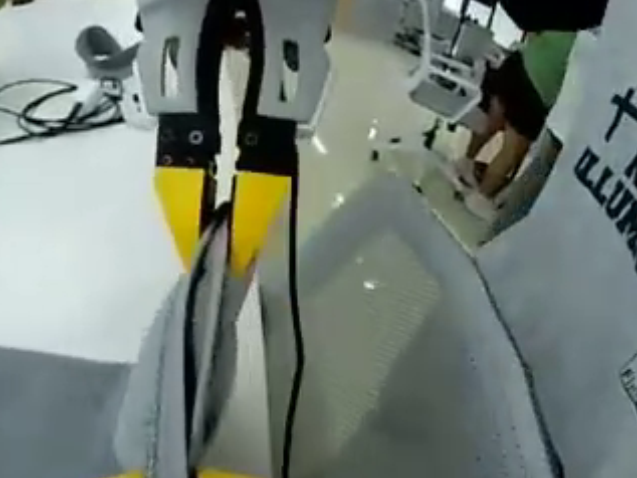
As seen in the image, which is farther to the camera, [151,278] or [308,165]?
[308,165]

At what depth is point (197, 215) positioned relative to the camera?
165 mm

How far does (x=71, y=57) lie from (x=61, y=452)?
845 mm

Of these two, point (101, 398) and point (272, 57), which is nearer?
point (272, 57)

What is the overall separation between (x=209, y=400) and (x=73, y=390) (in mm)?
220

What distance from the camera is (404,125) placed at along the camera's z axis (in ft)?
10.35

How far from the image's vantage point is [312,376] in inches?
13.52

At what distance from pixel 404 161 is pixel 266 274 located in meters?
2.24

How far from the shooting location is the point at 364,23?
5.08 meters

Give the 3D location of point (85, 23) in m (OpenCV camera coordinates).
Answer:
(-0.613, -0.650, 0.984)

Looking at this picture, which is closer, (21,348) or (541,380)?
(541,380)

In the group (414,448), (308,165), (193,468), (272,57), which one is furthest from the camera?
(308,165)

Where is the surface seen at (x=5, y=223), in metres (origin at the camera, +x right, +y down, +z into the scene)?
(-0.331, -0.024, 0.368)

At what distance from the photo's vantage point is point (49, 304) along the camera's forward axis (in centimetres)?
31.9

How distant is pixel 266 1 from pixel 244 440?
0.948 feet

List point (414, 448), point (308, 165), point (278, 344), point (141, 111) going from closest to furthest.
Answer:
point (414, 448)
point (278, 344)
point (141, 111)
point (308, 165)

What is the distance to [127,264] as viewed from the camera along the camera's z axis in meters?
0.39

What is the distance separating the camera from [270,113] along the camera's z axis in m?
0.17

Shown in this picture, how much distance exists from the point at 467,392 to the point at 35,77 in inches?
33.35

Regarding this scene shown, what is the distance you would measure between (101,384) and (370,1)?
5.69m

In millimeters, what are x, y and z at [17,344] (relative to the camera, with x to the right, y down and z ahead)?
(-244, 86, 279)

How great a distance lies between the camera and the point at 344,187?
2264 millimetres

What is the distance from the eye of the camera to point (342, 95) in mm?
3267
